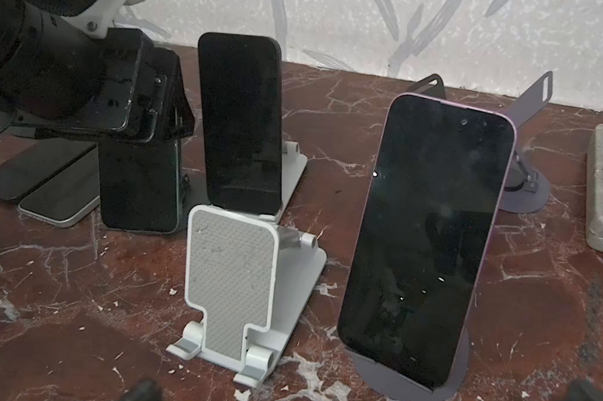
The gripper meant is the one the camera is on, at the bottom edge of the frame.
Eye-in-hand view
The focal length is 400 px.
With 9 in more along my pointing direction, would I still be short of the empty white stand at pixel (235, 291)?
no
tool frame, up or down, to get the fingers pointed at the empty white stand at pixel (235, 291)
down
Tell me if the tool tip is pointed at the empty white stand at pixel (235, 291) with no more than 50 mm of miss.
no
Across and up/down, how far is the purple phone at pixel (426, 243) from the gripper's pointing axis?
right by 1.4 in; down by 1.7 in
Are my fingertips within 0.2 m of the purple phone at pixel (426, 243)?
yes
